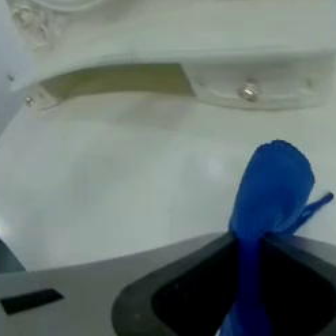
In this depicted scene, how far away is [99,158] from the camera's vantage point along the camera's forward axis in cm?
32.3

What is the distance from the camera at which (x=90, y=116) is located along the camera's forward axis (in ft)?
1.306

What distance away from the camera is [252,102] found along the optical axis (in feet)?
0.704

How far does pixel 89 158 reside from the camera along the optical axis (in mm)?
337

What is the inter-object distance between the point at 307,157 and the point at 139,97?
11.11 inches

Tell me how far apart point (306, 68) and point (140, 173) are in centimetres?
22.4

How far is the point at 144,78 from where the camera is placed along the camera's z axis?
368 millimetres

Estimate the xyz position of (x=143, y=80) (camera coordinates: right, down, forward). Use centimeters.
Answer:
(-5.1, -15.5, 36.7)

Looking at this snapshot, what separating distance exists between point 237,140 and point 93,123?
10.68 inches

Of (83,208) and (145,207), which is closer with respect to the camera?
(145,207)

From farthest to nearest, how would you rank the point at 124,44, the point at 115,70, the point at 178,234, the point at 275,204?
the point at 115,70 > the point at 124,44 > the point at 178,234 > the point at 275,204

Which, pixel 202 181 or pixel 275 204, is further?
pixel 202 181

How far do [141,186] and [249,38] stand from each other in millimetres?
200

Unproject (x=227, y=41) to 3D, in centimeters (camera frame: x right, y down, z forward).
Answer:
(4.7, -11.5, 16.0)

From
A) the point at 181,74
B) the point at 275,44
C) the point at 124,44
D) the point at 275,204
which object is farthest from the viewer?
the point at 181,74

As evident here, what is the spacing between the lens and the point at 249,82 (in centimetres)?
18.4

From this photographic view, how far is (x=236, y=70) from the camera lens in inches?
7.28

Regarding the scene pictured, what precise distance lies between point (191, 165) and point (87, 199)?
0.513ft

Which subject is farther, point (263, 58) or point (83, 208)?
point (83, 208)

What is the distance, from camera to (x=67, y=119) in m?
0.441

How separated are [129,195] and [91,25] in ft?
1.159

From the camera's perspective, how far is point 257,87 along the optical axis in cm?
18.6

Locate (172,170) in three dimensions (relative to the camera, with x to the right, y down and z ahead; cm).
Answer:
(0.4, 0.3, 24.7)
